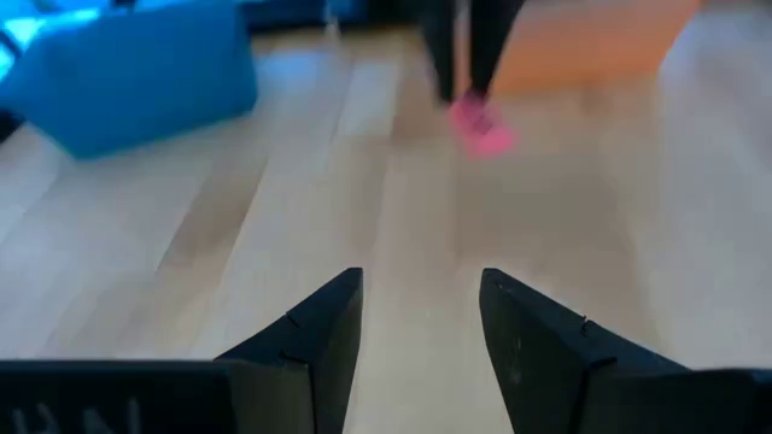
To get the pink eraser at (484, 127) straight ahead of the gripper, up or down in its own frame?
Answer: Up.
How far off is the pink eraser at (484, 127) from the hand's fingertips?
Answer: 4.6 inches.
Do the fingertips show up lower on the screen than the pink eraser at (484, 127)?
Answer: Yes.
